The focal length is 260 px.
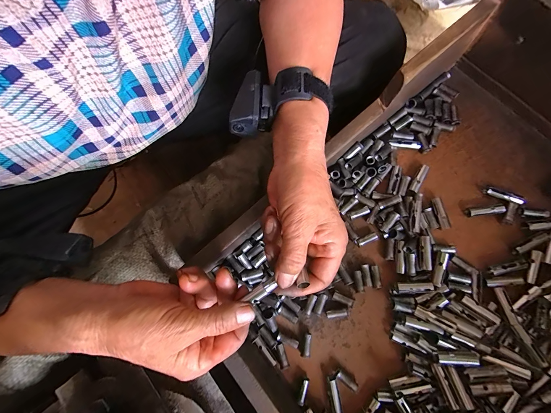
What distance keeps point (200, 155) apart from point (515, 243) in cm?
62.8

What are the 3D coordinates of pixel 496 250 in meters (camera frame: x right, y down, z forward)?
(0.253, 0.050, 0.296)

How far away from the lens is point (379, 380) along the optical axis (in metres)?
0.275

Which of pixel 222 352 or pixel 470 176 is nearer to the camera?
pixel 222 352

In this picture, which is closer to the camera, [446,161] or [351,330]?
[351,330]

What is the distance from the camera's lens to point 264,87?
0.257m

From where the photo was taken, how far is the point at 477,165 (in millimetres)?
320

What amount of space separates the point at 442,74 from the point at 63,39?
16.07 inches

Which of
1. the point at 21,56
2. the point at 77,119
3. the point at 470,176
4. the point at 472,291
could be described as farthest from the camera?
the point at 470,176

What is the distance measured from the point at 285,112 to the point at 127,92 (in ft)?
0.553

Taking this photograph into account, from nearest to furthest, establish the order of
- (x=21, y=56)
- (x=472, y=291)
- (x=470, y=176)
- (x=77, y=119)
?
(x=21, y=56), (x=77, y=119), (x=472, y=291), (x=470, y=176)

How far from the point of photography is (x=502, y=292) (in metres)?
0.277

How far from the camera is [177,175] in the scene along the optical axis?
67.9 centimetres

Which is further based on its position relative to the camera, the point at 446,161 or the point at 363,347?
the point at 446,161

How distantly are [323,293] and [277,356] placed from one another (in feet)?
0.281

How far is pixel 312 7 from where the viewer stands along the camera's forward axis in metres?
0.244

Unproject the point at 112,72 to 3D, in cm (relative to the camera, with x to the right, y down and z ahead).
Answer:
(-14.3, -11.8, 22.7)

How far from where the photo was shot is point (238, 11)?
33.3 cm

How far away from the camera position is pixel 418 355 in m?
0.272

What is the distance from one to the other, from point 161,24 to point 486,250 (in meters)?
0.405

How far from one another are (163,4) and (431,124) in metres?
0.317

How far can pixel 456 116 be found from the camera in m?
0.325

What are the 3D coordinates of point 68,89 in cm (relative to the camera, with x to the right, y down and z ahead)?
(-17.6, -10.0, 21.9)
